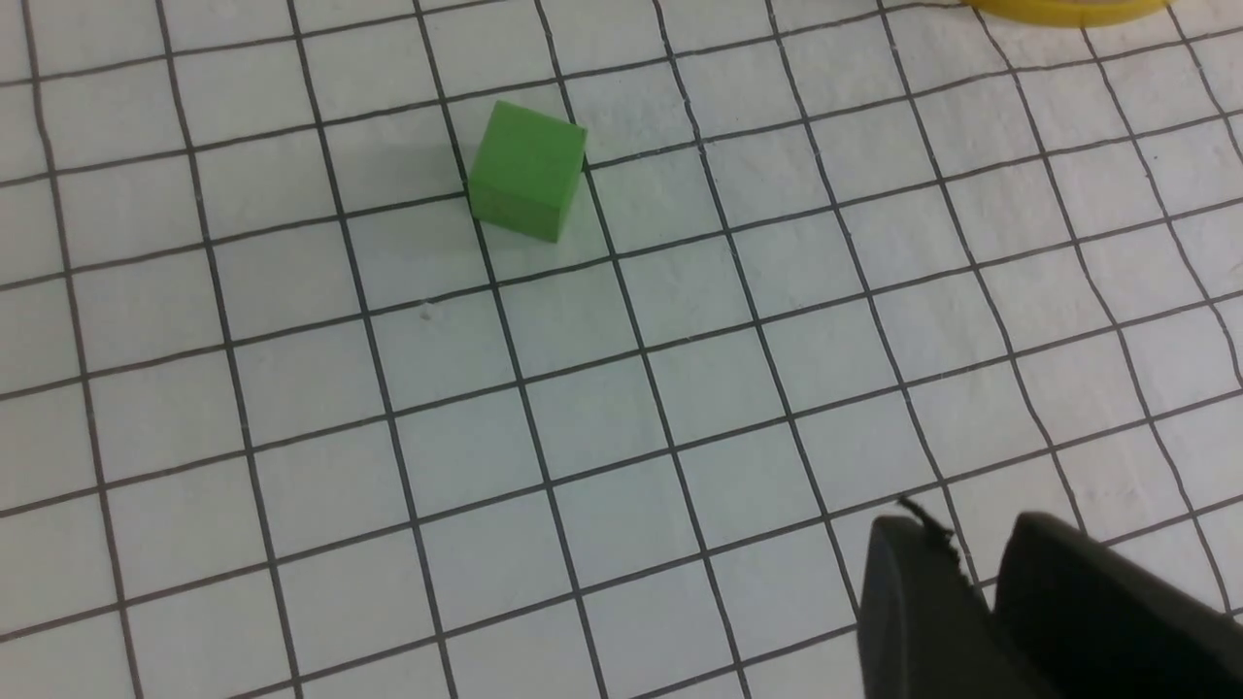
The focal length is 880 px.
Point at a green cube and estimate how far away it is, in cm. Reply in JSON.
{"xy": [526, 169], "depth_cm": 31.9}
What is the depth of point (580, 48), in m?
0.375
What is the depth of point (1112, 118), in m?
0.407
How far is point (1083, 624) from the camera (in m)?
0.098
